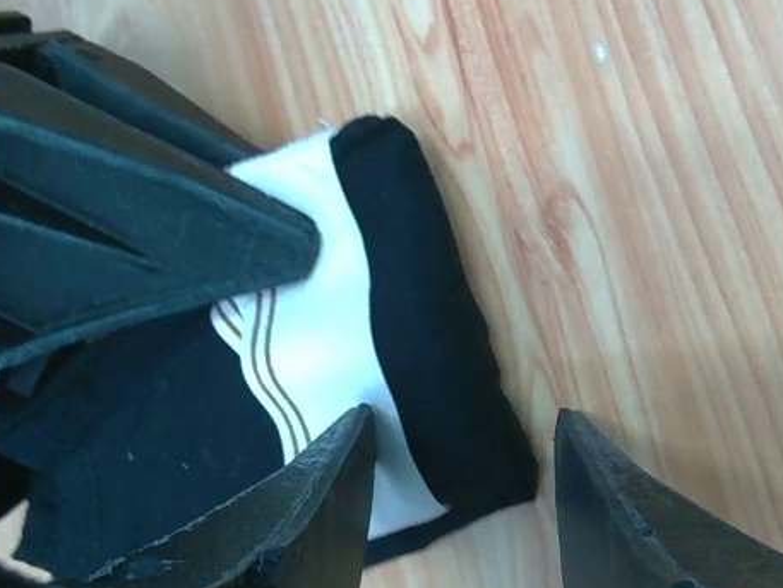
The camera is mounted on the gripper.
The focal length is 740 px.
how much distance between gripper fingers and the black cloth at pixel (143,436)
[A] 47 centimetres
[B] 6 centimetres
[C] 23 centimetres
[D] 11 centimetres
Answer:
D
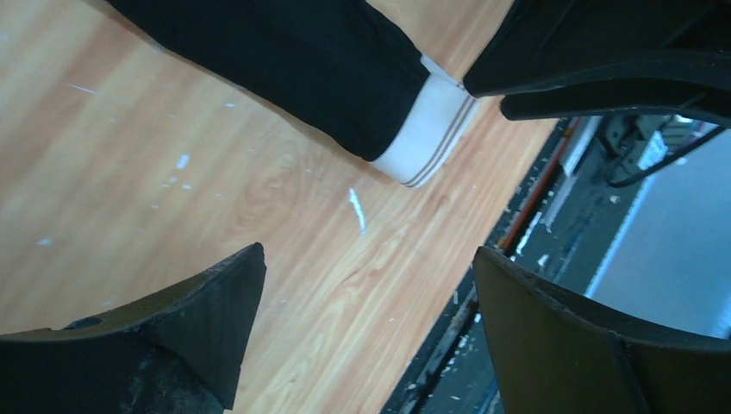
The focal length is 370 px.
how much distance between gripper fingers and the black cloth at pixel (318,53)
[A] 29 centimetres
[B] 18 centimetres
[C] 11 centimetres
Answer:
C
